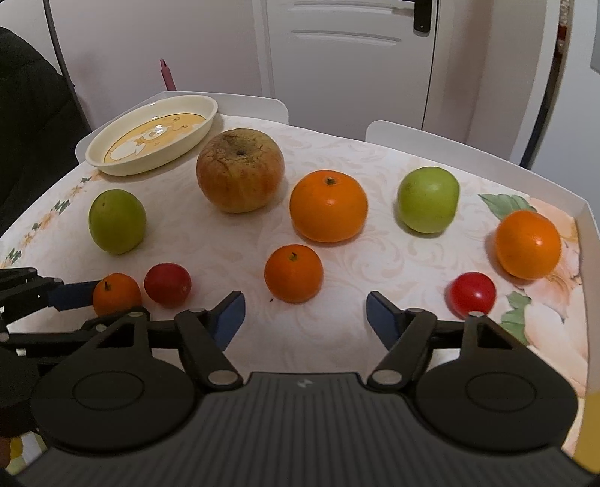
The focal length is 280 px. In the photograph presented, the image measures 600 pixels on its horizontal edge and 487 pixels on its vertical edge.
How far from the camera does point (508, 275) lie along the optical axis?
0.597 ft

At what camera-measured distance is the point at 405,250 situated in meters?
0.207

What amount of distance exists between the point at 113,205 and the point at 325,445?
224 mm

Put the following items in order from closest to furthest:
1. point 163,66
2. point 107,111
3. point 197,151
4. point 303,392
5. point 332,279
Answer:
point 303,392 → point 332,279 → point 197,151 → point 163,66 → point 107,111

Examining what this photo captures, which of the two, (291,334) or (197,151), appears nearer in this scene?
(291,334)

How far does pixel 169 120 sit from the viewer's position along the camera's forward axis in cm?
39.2

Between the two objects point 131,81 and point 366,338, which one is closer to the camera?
point 366,338

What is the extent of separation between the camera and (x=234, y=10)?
3.075 feet

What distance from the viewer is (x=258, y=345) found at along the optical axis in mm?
160

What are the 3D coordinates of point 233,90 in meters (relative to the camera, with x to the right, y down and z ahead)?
(-0.334, -0.664, 1.177)

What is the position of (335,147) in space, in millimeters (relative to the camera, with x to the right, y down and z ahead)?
(37, -95, 310)

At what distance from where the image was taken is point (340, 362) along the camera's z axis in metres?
0.151

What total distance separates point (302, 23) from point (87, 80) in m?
0.914

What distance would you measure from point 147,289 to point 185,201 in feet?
0.374

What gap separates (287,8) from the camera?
0.972 m

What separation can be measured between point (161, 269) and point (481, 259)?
0.799 ft

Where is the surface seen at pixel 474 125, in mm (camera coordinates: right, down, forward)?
(658, -406, 880)

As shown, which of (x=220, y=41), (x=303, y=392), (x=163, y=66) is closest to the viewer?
(x=303, y=392)

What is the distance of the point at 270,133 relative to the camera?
342mm

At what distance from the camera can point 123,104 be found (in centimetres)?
73.4

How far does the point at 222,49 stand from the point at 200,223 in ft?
3.726

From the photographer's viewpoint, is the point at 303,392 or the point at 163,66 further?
the point at 163,66

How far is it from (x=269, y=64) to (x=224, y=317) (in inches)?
55.99
